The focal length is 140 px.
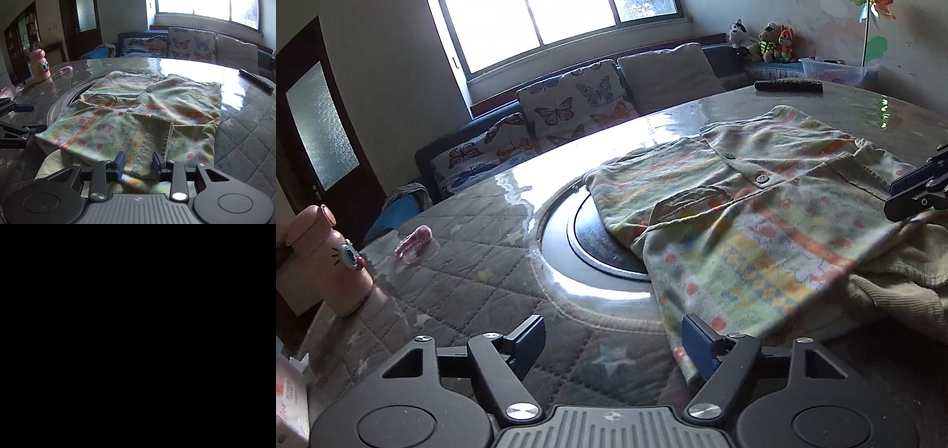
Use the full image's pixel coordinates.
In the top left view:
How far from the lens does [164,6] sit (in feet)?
6.559

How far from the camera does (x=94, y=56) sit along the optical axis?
1.418m

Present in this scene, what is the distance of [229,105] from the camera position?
258 mm

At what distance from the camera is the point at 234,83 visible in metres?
0.350

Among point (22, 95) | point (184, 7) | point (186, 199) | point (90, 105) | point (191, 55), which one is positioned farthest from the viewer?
point (184, 7)

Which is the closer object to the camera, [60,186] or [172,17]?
[60,186]

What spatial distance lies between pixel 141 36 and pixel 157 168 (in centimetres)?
193.4

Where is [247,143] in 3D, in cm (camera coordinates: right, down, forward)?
(18.3, 4.8, 17.2)

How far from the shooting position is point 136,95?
0.307m

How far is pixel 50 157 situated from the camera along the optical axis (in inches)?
5.96

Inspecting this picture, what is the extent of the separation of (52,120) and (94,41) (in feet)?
8.325

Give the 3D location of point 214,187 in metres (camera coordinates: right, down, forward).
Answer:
(0.038, 0.037, 0.054)

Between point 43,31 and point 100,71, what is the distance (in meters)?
3.031

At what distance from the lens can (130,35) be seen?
1744 millimetres

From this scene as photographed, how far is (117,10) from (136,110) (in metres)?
2.101

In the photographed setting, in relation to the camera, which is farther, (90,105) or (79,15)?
(79,15)

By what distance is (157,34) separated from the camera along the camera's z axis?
163.1cm

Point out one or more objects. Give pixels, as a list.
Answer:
- black remote [256,80]
